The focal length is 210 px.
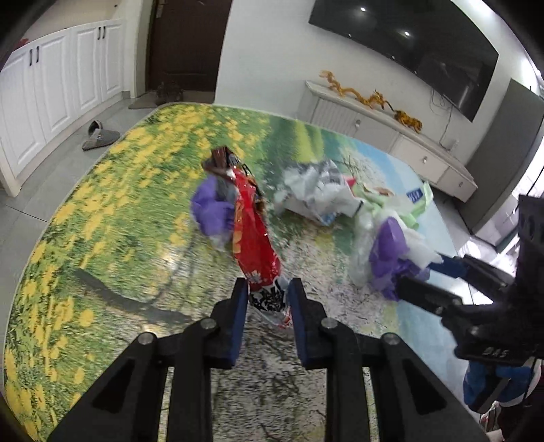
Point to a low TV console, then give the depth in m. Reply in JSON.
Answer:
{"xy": [401, 142], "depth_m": 1.098}

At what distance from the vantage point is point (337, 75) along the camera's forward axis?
1.052 meters

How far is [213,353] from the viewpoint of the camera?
2.56 inches

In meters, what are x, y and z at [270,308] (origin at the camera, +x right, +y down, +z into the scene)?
(0.001, 0.049, 0.121)

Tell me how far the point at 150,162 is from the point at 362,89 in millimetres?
1465

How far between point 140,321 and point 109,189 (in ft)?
0.507

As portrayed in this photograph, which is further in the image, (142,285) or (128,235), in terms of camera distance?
(128,235)

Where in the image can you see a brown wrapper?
[219,159]

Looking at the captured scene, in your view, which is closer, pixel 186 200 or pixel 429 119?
pixel 186 200

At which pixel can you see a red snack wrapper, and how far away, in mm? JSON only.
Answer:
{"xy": [253, 234], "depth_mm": 109}

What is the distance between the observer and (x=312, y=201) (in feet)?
0.578

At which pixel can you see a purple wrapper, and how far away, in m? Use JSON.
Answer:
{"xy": [210, 207], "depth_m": 0.154}

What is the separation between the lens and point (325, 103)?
3.199ft

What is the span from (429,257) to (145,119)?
447 mm

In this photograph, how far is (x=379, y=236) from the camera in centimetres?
13.9

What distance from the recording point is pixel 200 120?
30.9 centimetres

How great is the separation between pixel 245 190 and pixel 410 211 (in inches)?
6.50

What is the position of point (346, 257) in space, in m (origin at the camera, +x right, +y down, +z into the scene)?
(0.076, 0.028, 0.194)

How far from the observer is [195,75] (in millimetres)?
1536

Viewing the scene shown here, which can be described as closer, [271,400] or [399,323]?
[271,400]

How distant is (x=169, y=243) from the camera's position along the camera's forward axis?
16.2cm
